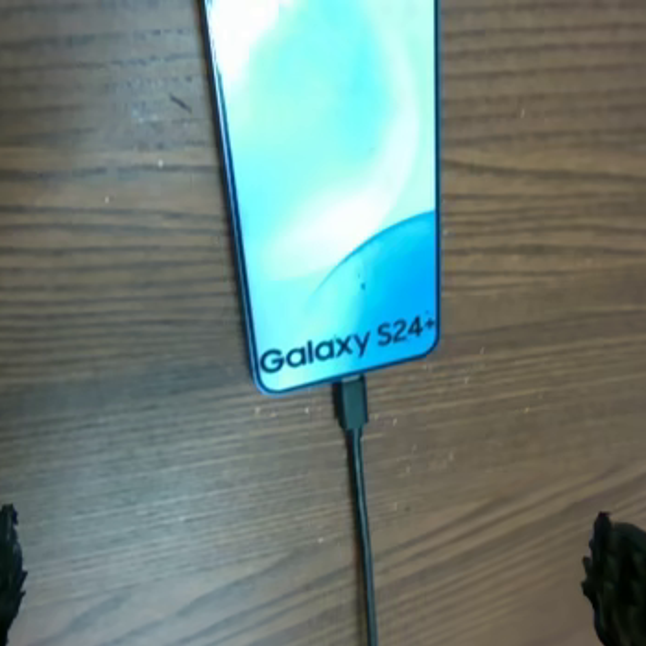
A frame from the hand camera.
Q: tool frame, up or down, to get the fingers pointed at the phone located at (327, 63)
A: up
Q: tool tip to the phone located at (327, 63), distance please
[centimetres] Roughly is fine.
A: 15 cm
